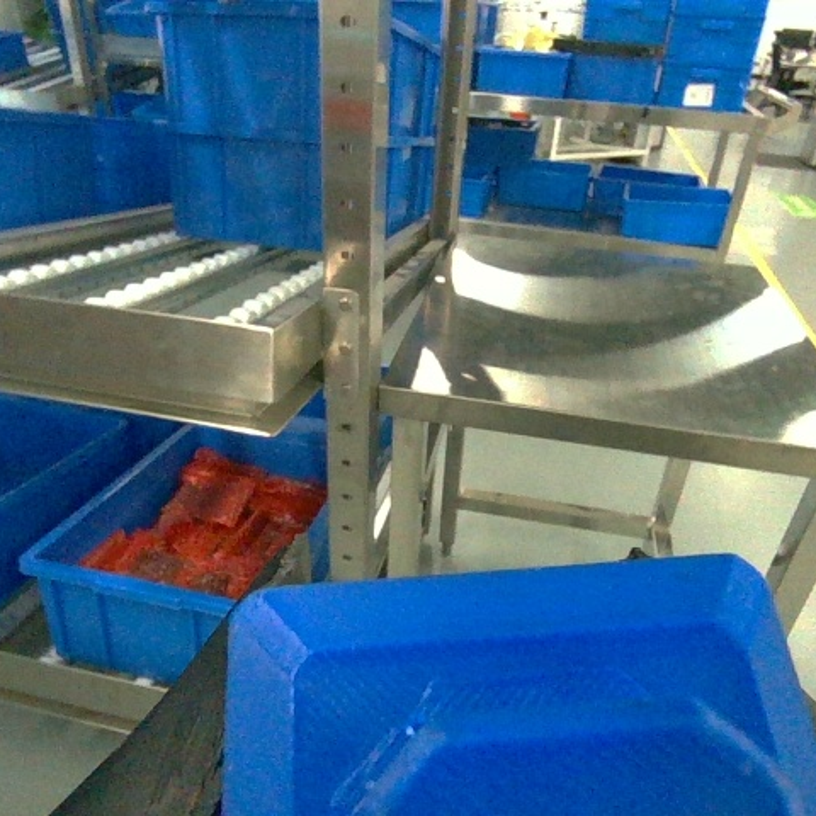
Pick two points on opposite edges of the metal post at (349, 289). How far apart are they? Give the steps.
Real size ~ 6.0 cm
Endpoints: (325, 289), (383, 289)
Size in the image = 383 - 325 = 58 px
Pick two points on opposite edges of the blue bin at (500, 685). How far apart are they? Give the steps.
Real size ~ 5.7 cm
Endpoints: (228, 685), (798, 685)
Size in the image = 798 - 228 = 570 px
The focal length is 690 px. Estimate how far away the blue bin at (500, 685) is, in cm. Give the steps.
Depth = focal length * real size / size in the image = 690 * 5.7 / 570 = 6.9 cm
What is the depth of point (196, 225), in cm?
108.3
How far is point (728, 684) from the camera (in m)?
0.063
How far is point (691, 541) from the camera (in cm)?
177.9
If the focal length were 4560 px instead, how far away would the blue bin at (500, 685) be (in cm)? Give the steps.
Depth = focal length * real size / size in the image = 4560 * 5.7 / 570 = 45.6 cm
